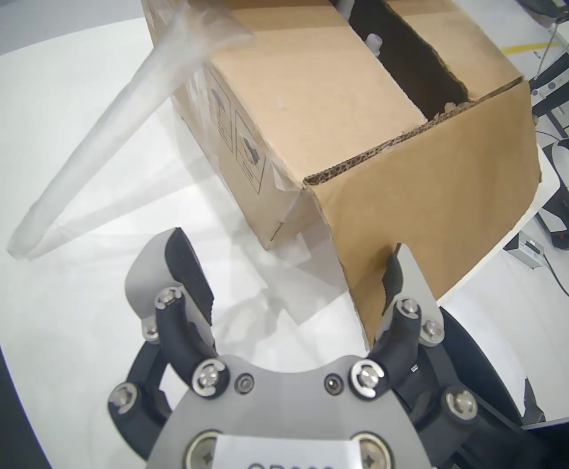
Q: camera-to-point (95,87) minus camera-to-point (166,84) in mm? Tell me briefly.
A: Seen from the camera, point (95,87) lies further off than point (166,84) by about 139 mm.
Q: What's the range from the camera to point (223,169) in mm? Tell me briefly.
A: From the lens, point (223,169) is about 220 mm away.
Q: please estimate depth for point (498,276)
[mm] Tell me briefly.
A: In this image, the depth of point (498,276) is roughly 993 mm.
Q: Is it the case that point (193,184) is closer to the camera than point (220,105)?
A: nope
